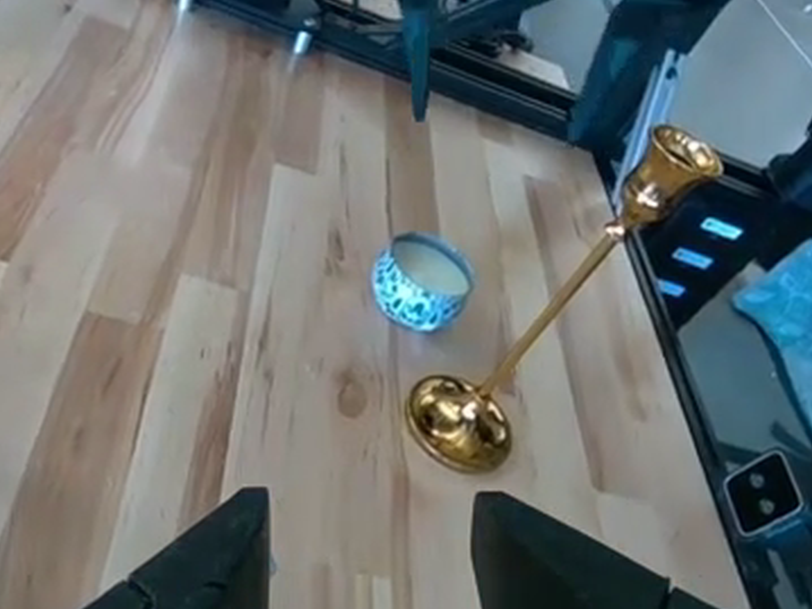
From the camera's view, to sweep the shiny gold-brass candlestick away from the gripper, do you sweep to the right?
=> yes
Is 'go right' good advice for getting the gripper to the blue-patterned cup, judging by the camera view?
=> yes
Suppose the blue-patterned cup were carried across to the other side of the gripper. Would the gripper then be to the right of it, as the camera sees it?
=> yes
